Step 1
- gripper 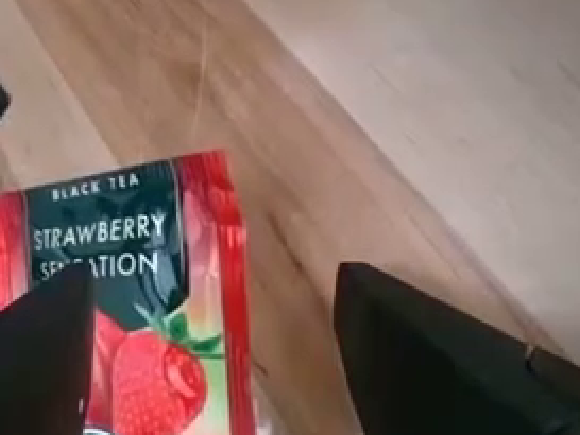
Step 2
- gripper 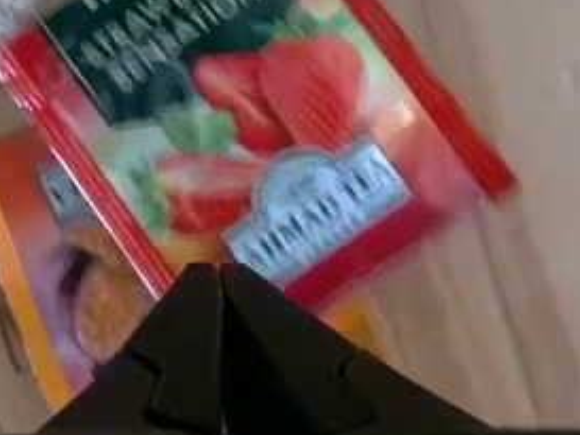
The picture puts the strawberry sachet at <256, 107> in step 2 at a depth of 13 cm.
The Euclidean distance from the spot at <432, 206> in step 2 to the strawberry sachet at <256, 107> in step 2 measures 4 cm.
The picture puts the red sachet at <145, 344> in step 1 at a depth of 12 cm.
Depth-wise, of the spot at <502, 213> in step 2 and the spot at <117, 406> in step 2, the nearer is the spot at <117, 406> in step 2.
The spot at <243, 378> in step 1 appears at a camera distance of 12 cm.
